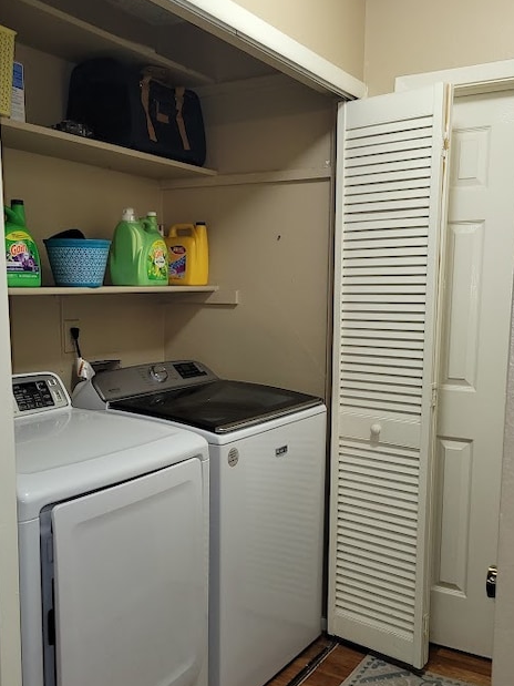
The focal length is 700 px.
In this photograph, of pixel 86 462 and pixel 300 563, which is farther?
pixel 300 563

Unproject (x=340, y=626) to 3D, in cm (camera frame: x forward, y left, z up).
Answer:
(268, -33, -112)

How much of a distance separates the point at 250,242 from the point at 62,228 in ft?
2.47

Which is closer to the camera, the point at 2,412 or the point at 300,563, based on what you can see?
the point at 2,412

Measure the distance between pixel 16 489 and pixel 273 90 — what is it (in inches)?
75.7

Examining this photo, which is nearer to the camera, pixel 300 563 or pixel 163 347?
pixel 300 563

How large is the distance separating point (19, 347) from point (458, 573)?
1.84 metres

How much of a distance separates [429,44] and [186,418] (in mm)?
1591

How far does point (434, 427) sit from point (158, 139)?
1.44 m

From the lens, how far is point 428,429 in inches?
95.8

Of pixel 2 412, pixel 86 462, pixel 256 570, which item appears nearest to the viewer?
pixel 2 412

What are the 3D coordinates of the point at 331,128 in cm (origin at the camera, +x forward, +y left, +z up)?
(267, -28, 80)

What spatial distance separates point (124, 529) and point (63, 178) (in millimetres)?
1352

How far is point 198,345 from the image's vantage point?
299cm

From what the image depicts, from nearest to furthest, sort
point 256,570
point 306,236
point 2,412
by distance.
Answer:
point 2,412, point 256,570, point 306,236

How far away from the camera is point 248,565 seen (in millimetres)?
2244

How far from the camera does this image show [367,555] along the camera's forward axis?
8.52 feet

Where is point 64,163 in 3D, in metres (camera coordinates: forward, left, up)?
(2.50, 0.68, 0.63)

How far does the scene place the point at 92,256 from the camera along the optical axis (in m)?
2.26

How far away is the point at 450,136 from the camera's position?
2.42m

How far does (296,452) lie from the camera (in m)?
2.46

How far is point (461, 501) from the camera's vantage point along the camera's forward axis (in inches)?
104

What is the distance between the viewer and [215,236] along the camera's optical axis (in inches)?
115
